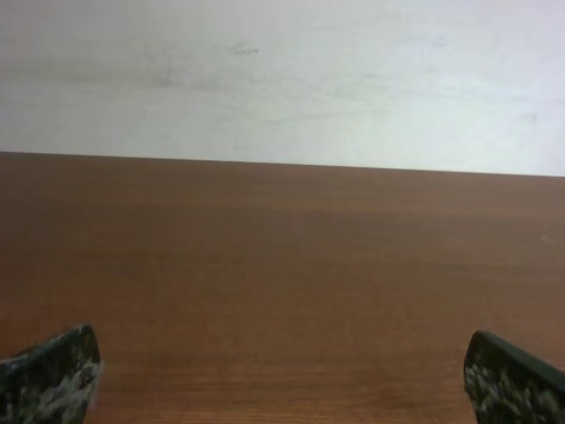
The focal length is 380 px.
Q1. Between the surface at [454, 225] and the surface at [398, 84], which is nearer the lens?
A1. The surface at [454, 225], I think.

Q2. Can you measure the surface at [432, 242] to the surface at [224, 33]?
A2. Roughly 39.3 centimetres.

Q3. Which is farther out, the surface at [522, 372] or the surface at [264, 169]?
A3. The farther one is the surface at [264, 169].

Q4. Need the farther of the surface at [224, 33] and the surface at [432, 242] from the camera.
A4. The surface at [224, 33] is further.

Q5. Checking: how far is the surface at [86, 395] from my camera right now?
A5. 8.9 centimetres.

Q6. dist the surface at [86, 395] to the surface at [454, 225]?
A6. approx 47.4 centimetres

